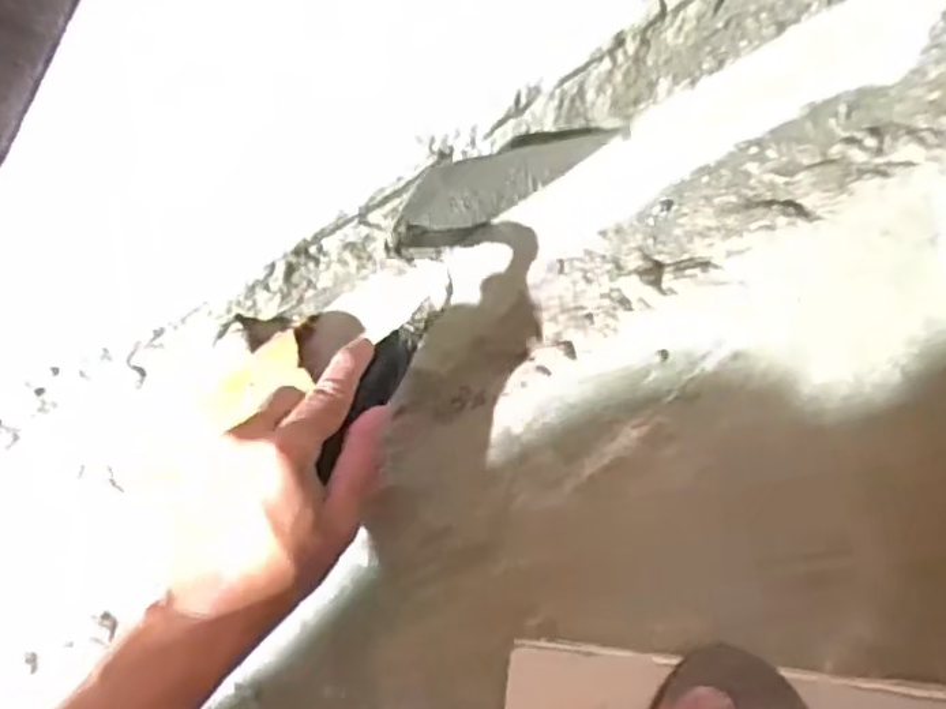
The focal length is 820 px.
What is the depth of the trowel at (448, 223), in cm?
48.6
